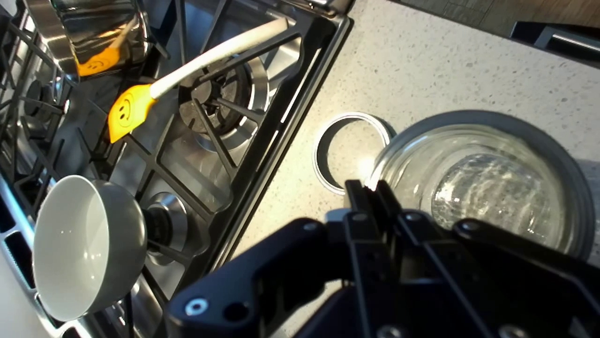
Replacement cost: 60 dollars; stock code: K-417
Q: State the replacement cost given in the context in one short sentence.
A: The replacement cost is 60 dollars.
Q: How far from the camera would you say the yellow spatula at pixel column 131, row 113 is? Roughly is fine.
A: 49 centimetres
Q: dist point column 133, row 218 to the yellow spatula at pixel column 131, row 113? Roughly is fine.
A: 15 centimetres
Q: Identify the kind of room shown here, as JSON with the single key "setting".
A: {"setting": "kitchen"}
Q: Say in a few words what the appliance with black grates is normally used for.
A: Cooking and heating food
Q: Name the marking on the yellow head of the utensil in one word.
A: Smiley
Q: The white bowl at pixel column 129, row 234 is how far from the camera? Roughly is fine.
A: 42 centimetres
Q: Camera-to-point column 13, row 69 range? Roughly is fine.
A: 77 centimetres
